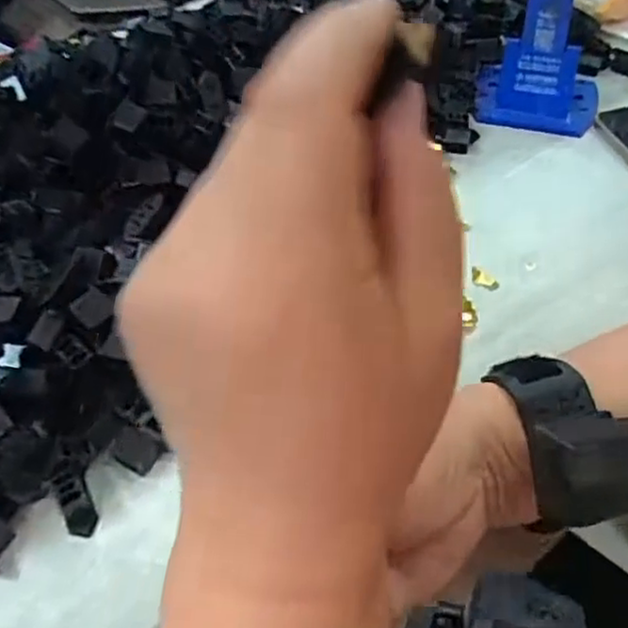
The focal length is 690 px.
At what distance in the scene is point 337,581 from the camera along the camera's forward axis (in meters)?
0.161

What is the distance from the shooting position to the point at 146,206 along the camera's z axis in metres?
0.426

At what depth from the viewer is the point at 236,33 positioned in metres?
0.476

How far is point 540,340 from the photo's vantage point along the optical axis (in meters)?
0.396

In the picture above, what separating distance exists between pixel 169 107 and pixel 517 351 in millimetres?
270

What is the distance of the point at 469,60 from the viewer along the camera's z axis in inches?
21.80

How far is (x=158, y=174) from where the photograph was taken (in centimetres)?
43.3

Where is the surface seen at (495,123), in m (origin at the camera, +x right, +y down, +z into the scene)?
(0.145, -0.152, 0.525)

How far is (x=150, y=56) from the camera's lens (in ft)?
1.478

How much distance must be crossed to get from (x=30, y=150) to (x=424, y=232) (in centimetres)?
32.8

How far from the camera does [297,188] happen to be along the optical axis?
0.432 ft

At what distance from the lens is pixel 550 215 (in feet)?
1.517

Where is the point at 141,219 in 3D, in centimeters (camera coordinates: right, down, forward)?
(-10.3, -5.9, 42.4)

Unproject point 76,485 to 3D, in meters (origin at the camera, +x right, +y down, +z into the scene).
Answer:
(-0.105, 0.074, 0.337)
